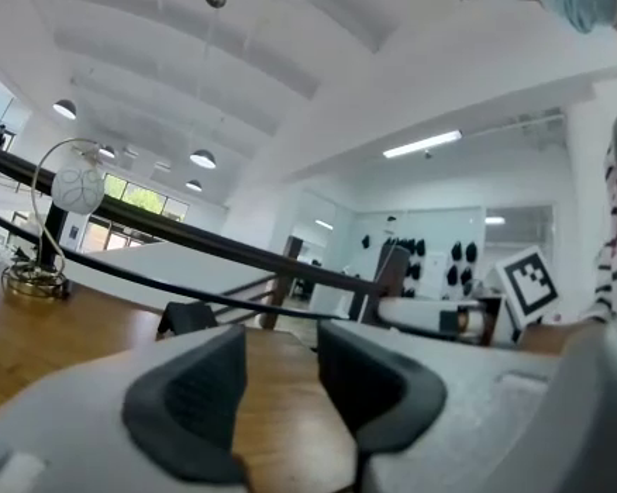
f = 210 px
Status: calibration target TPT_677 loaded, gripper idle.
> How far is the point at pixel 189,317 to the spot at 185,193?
Around 23.5 feet.
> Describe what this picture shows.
A gripper with two dark fingers is held over a wooden surface in a bright white room with hanging lamps, dark railings, and dark items hung on a far wall.
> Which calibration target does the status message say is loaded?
The loaded calibration target is TPT_677.
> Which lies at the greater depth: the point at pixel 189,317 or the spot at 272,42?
The spot at 272,42.
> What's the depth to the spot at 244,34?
Around 7.2 feet.
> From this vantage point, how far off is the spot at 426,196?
Around 11.8 feet.
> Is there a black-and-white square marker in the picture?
Yes, on the right.
